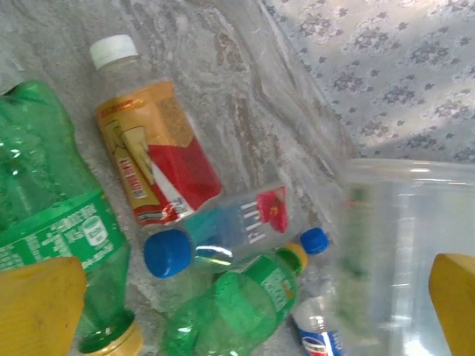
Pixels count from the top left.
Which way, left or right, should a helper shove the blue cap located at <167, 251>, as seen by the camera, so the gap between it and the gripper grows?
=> left
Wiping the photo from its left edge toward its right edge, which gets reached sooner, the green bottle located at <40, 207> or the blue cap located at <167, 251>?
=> the green bottle
